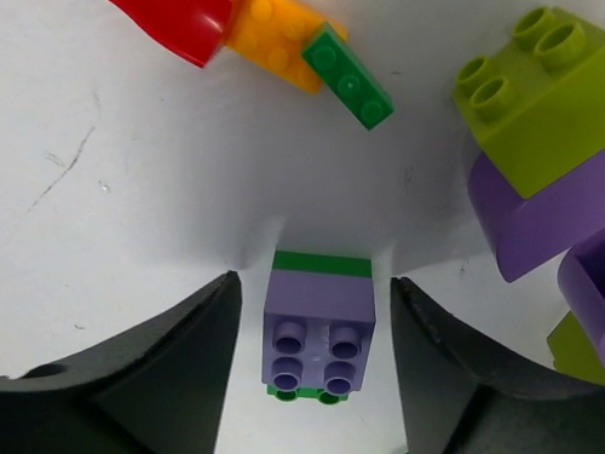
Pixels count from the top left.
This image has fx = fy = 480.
Q: Within the frame, could more equal-width items be lined up side by side to the right of the lime brick at column 553, row 92 than to its left?
A: no
Q: If a robot mixed up left and right and fetched what it thought was the right one of the lime brick at column 553, row 92 and the purple brick at column 320, row 328 in this image, which would it bring, the purple brick at column 320, row 328 or the lime brick at column 553, row 92?
A: the purple brick
